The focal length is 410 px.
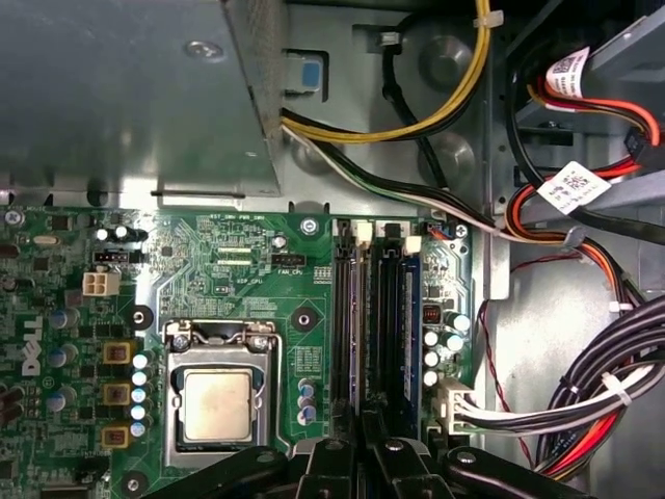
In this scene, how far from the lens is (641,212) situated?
5.78 inches

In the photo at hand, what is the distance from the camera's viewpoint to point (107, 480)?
18.3cm

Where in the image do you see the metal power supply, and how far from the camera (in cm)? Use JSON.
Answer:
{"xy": [125, 94], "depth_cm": 8.2}

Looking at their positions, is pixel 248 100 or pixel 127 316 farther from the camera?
pixel 127 316

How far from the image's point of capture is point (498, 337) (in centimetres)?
21.3

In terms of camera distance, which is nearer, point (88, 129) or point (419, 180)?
point (88, 129)

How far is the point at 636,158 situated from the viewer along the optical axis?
0.129m

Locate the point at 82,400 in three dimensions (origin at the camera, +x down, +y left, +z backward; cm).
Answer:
(6.6, 11.2, -18.3)

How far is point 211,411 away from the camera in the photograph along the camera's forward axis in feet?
0.598

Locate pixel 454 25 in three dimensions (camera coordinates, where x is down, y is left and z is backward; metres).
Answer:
(-0.120, -0.064, -0.213)

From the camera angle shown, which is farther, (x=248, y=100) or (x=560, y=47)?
(x=560, y=47)

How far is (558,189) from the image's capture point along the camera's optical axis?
13.3cm

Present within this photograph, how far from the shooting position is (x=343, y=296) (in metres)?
0.182

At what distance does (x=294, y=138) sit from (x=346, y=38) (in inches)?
2.35

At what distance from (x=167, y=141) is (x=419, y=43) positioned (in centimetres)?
15.5

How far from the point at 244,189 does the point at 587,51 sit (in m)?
0.140

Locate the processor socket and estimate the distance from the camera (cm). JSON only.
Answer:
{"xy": [216, 404], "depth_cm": 18.3}

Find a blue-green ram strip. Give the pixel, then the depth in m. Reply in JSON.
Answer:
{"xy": [410, 332], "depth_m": 0.171}

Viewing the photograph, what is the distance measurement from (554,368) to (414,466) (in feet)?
0.531

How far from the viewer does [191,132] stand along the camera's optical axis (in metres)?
0.106
